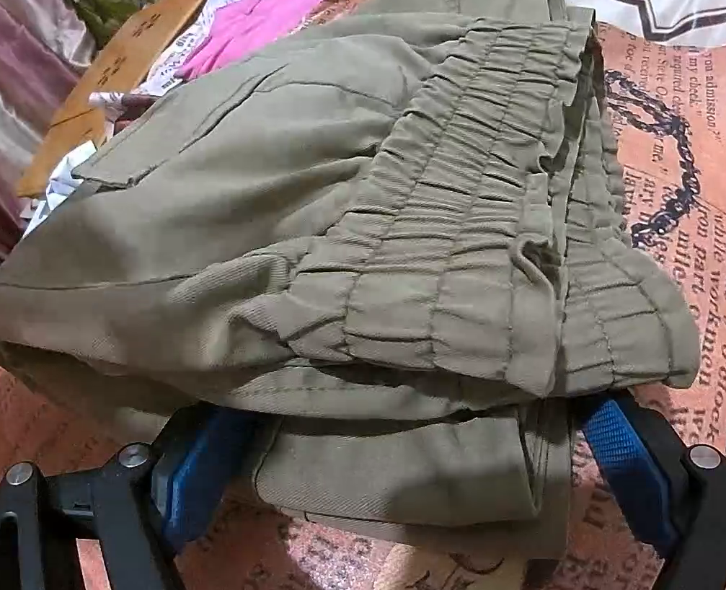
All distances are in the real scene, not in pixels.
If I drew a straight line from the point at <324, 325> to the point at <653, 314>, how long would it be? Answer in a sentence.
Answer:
As the crow flies, the point at <324, 325> to the point at <653, 314> is 2.8 inches.
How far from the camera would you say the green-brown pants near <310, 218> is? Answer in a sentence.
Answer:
Measured from the camera, the green-brown pants near <310, 218> are 4.3 inches away.
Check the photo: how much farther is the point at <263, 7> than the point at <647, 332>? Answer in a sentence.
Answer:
The depth of the point at <263, 7> minus the depth of the point at <647, 332> comes out to 15.1 inches.
